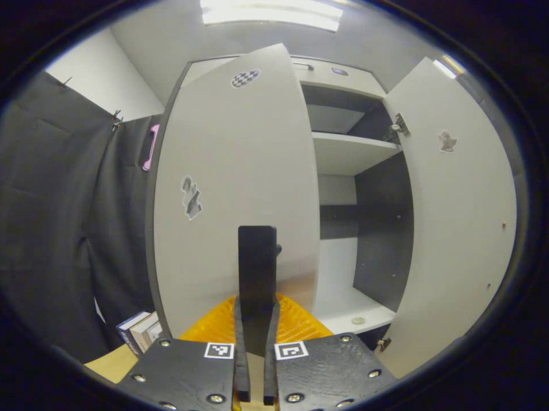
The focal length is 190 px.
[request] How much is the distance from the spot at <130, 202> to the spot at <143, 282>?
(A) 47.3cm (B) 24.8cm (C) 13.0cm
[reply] A
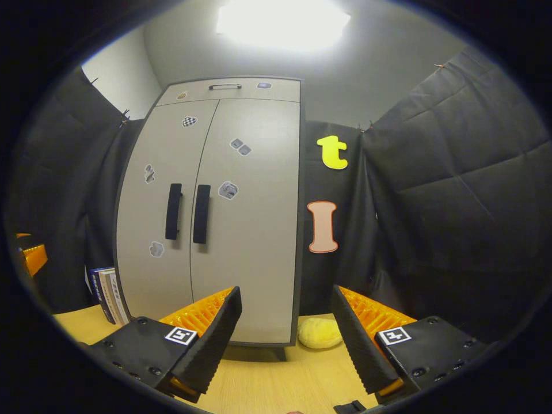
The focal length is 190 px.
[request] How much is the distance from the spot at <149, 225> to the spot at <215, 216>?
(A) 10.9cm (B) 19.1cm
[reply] B
